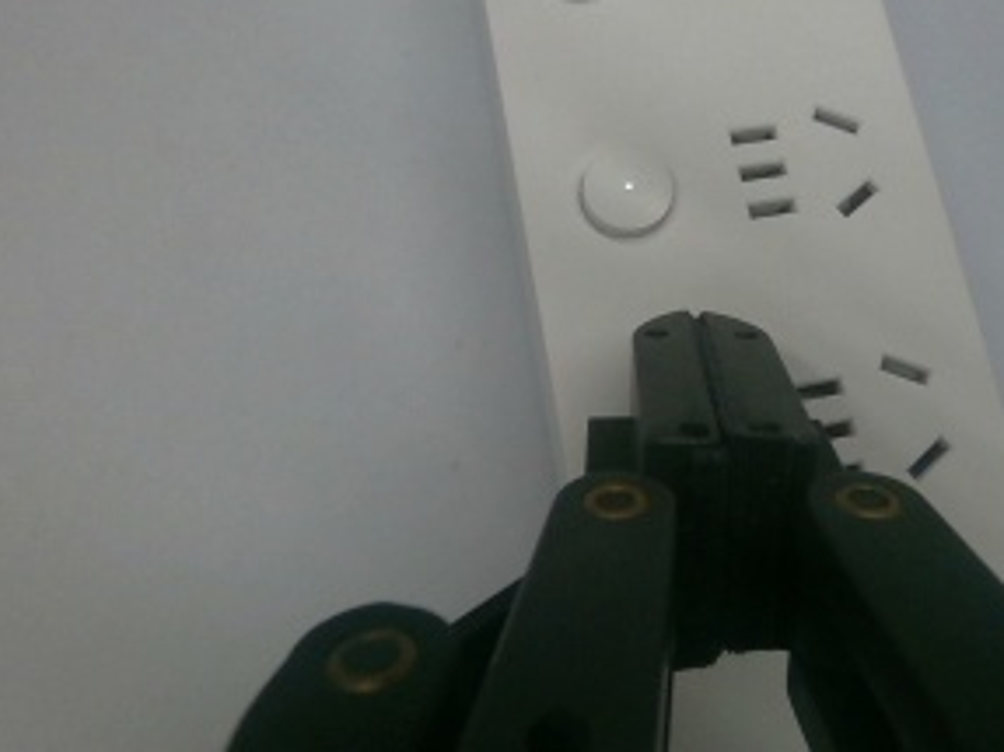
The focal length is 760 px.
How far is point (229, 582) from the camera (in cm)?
12.8
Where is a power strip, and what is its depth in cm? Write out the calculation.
Position in the image: (729, 187)
Endpoints: (537, 302), (948, 235)
Span in pixels = sqrt((948 - 537)^2 + (302 - 235)^2) = 416 px
True span: about 6.4 cm
Distance = focal length * true span / span in pixels = 760 * 6.4 / 416 = 11.7 cm
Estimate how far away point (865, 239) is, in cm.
11.6
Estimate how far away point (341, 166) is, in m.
0.15
